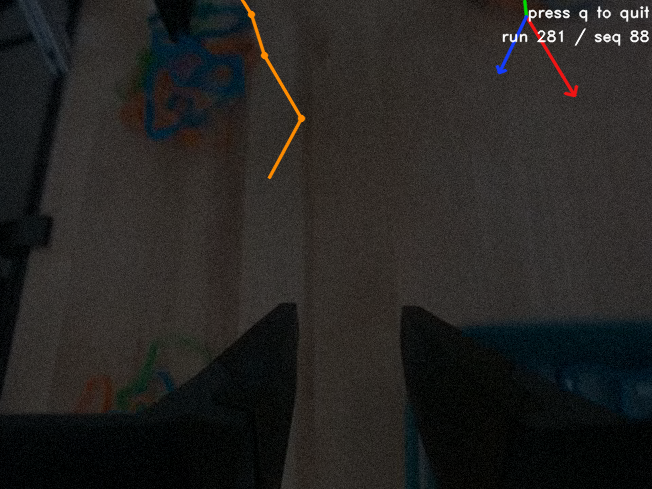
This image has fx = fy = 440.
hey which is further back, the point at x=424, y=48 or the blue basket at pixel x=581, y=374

point at x=424, y=48

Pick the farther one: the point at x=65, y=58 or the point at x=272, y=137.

point at x=65, y=58

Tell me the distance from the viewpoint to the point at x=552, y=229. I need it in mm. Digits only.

226

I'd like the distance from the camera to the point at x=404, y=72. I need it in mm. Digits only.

281

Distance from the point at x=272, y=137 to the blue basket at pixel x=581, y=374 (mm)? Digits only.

221

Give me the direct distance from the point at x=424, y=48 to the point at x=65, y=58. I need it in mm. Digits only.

316

